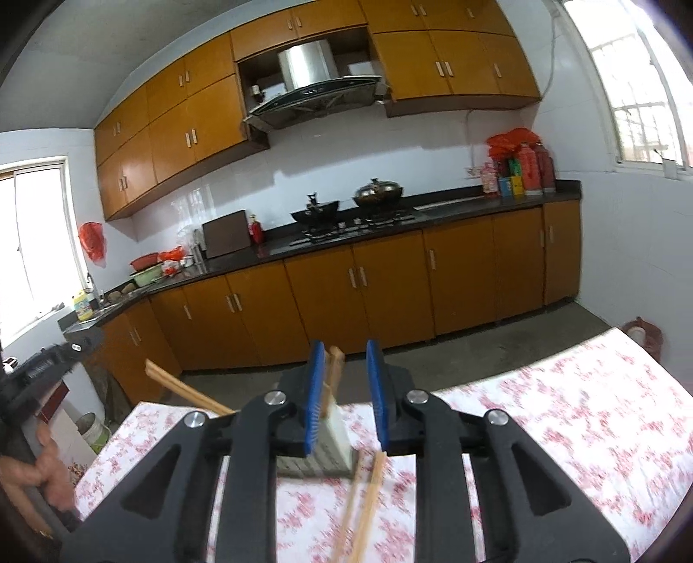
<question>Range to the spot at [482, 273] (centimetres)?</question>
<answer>138 cm</answer>
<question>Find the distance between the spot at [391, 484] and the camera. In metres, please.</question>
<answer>0.28 m</answer>
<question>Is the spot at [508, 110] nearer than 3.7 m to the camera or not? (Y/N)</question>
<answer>Y</answer>
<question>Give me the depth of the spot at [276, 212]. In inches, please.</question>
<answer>75 in</answer>
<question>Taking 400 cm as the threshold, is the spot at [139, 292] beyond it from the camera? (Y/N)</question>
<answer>N</answer>
